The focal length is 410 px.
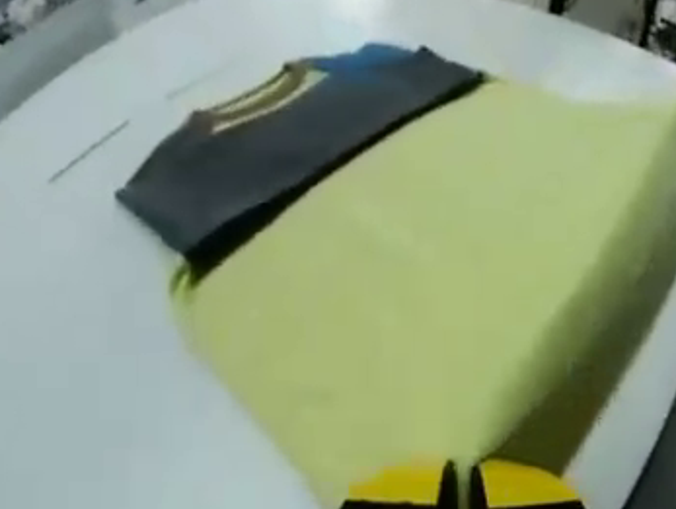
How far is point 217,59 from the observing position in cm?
52.1

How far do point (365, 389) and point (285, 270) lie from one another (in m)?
0.091

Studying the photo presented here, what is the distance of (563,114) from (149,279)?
13.89 inches

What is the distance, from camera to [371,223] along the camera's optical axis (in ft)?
0.837

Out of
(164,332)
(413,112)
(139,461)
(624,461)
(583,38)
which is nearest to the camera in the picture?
(624,461)

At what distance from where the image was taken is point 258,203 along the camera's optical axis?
0.908 ft

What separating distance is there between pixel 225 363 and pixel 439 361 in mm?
113

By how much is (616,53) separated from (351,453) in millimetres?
586

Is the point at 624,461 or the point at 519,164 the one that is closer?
the point at 624,461

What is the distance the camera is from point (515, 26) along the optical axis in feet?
1.622

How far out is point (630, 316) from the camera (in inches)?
7.31

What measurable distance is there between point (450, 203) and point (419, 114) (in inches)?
4.74

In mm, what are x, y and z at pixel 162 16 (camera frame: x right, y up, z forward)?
(-484, 579, 850)

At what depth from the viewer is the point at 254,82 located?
43.9 centimetres

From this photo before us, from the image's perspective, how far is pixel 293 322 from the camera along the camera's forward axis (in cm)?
21.9

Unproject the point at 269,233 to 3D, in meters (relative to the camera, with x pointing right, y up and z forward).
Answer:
(-0.045, 0.014, 0.267)

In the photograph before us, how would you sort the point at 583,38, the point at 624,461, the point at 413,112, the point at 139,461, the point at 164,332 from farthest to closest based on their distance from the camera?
the point at 583,38 > the point at 413,112 > the point at 164,332 > the point at 139,461 > the point at 624,461

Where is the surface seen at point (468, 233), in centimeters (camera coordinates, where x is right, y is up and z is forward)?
(7.4, 1.3, 22.8)

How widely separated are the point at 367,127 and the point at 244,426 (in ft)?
0.790

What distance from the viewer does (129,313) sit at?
0.821ft

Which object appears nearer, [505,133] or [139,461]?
[139,461]

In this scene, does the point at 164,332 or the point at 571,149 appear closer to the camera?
the point at 164,332

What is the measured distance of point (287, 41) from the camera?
519 mm
